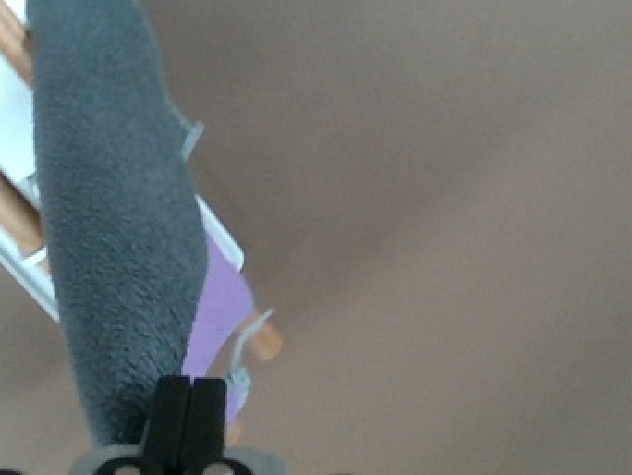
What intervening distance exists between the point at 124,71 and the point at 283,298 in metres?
0.249

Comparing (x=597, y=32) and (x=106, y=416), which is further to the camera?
(x=597, y=32)

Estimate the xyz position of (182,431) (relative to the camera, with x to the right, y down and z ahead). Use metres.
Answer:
(-0.026, 0.037, 0.137)

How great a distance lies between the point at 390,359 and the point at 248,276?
0.124 meters

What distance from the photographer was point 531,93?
49.5cm

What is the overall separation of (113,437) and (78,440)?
0.289m

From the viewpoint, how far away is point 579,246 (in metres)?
0.548

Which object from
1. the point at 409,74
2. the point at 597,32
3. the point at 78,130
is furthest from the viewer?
the point at 597,32

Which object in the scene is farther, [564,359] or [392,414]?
[564,359]

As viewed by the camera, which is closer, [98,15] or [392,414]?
[98,15]

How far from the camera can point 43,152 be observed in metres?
0.206

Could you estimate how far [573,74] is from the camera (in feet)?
1.660

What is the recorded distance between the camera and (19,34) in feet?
0.840

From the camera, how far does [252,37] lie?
402mm

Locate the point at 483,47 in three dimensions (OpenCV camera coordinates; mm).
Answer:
(108, -124, 469)

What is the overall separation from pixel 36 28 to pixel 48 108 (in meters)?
0.053

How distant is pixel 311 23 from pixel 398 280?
7.03 inches

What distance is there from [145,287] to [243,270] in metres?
0.262

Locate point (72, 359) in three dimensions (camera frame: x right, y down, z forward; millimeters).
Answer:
(-59, 30, 171)

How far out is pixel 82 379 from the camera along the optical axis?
0.167 m

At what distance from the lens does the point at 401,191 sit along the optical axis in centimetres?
47.1

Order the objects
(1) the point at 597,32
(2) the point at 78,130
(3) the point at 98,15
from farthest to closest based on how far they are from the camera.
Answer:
(1) the point at 597,32 → (3) the point at 98,15 → (2) the point at 78,130

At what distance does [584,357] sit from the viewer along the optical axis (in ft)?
1.898
